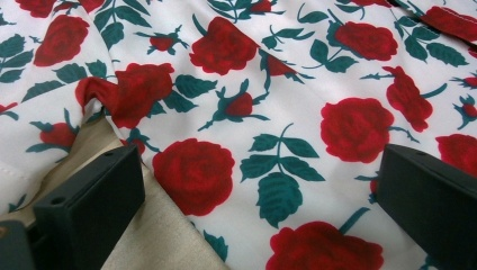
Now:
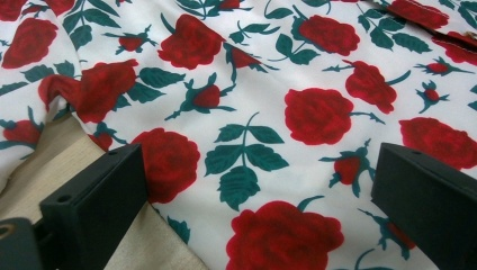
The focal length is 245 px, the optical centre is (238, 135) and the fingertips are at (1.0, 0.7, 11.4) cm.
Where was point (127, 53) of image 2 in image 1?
[158, 53]
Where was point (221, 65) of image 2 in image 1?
[253, 71]
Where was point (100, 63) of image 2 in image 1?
[133, 64]
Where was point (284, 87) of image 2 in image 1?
[320, 98]
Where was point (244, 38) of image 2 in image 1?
[277, 44]
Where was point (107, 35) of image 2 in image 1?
[138, 34]
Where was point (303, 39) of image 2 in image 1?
[339, 46]
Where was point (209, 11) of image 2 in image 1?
[240, 14]
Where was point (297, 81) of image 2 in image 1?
[334, 91]
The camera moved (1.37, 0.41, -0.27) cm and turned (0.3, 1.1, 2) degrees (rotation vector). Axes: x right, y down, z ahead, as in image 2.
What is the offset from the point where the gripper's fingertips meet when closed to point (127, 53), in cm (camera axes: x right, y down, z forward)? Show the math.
In image 1: (158, 53)
Lens distortion: small
Without the rotation = (158, 53) rotated by (-0.3, -1.1, -2) degrees = (150, 57)
Disparity in x = 150 - 127 = 23 px
Pixels from centre = 150 - 238 = -88 px
Depth = (focal length × move right - pixels from centre × move ahead) / disparity = (245 × 1.37 - (-88) × (-0.27)) / 23 = (335.65 - 23.76) / 23 = 311.89 / 23 = 13.6 cm
Right of the camera = (x - centre x) × depth / focal length = (127 - 238) × 13.6 / 245 = -6.2 cm
Down from the camera = (y - centre y) × depth / focal length = (53 - 135) × 13.6 / 245 = -4.6 cm
Offset = (right, down, depth) - fingertips = (-6.2, -4.6, 13.6) - (1.0, 0.7, 11.4) = (-7.2, -5.3, 2.2) cm
Would closing now pinch that exact spot? no
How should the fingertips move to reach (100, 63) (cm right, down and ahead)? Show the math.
In image 1: (133, 64)
Lens distortion: small
Without the rotation = (133, 64) rotated by (-0.3, -1.1, -2) degrees = (125, 69)
Disparity in x = 125 - 100 = 25 px
Pixels from centre = 125 - 238 = -113 px
Depth = (focal length × move right - pixels from centre × move ahead) / disparity = (245 × 1.37 - (-113) × (-0.27)) / 25 = (335.65 - 30.51) / 25 = 305.14 / 25 = 12.2 cm
Right of the camera = (x - centre x) × depth / focal length = (100 - 238) × 12.2 / 245 = -6.9 cm
Down from the camera = (y - centre y) × depth / focal length = (63 - 135) × 12.2 / 245 = -3.6 cm
Offset = (right, down, depth) - fingertips = (-6.9, -3.6, 12.2) - (1.0, 0.7, 11.4) = (-7.9, -4.3, 0.8) cm
Would closing now pinch that exact spot? no
